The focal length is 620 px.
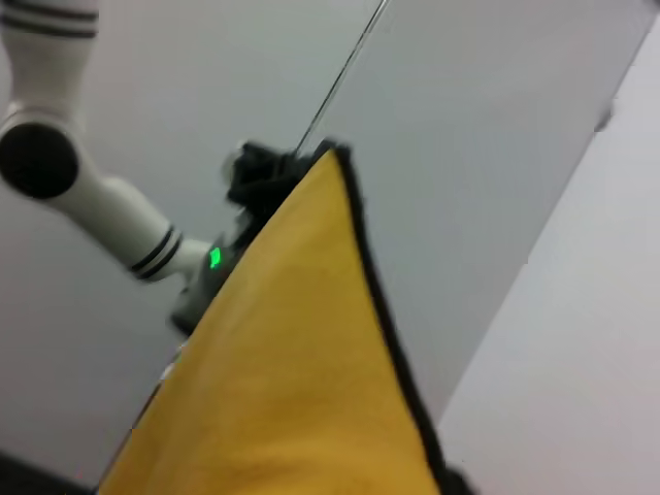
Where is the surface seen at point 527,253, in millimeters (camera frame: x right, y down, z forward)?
(292, 6, 961)

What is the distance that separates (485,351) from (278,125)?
454 mm

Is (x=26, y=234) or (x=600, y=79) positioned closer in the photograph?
(x=26, y=234)

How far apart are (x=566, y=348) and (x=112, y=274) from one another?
0.59 meters

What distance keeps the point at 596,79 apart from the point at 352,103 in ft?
1.28

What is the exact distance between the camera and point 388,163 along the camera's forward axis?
0.89m

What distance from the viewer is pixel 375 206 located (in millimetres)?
884

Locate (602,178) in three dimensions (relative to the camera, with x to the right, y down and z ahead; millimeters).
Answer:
(386, -102, 914)

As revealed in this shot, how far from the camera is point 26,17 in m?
0.43

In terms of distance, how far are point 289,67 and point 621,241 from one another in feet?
1.64

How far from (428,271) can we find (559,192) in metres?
0.25

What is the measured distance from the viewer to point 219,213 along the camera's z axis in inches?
32.57

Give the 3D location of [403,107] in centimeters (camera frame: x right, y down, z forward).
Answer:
(9.5, -20.2, 88.9)

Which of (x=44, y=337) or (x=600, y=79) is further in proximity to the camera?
(x=600, y=79)

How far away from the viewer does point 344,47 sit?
2.841 ft

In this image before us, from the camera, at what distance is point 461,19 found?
2.929 feet

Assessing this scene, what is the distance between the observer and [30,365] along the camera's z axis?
0.76m

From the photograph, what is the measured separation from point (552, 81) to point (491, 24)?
0.425 feet

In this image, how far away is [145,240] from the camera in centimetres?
53.4

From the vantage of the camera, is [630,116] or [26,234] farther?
[630,116]

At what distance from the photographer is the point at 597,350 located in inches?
30.79
